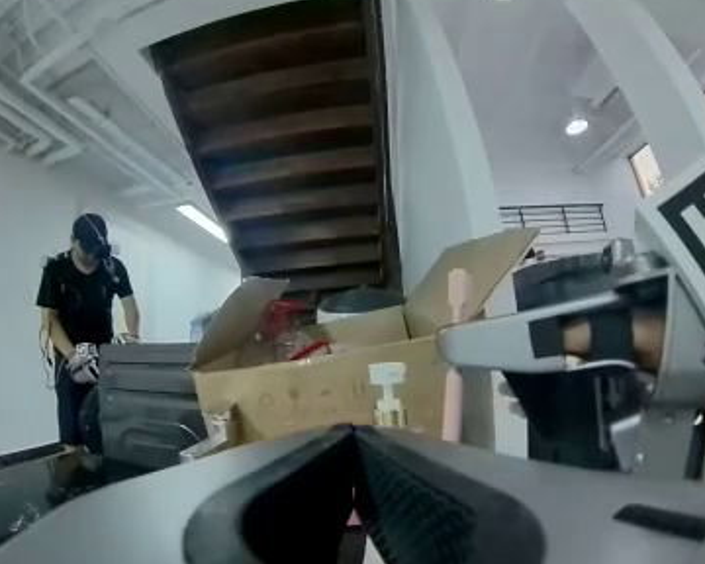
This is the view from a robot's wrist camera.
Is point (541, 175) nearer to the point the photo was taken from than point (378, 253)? No.
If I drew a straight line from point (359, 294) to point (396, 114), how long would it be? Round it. 1.3 m.
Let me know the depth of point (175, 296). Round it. 3.5 m.
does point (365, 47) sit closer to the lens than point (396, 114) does Yes.
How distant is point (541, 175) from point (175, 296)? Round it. 8.4 m.
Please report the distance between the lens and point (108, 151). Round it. 1.9 m.
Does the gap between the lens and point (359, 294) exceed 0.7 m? Yes.
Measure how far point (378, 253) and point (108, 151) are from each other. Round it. 2.5 m.
